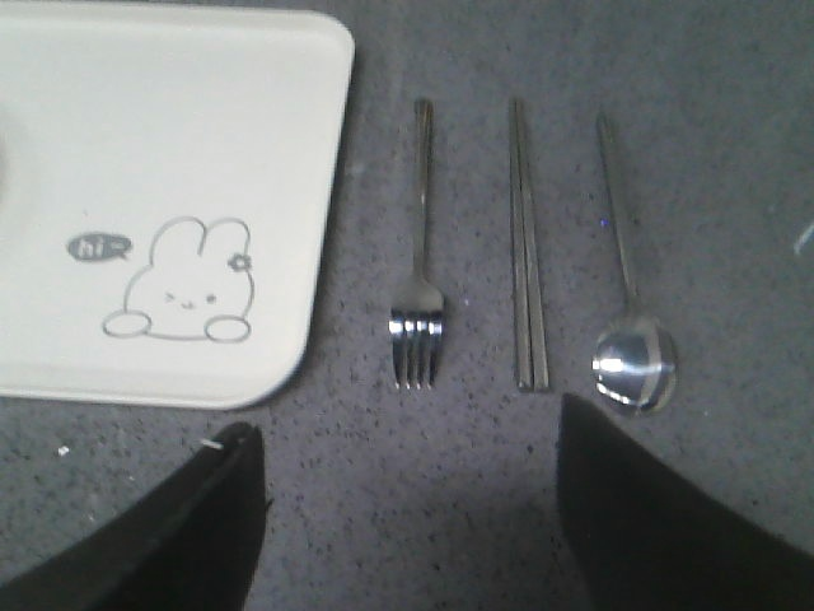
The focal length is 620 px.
Moving the plate at (171, 133) over to the fork at (416, 312) requires a horizontal shift in the frame to the right.
Toward the plate at (171, 133), the fork at (416, 312) must move in the image in this vertical direction: up.
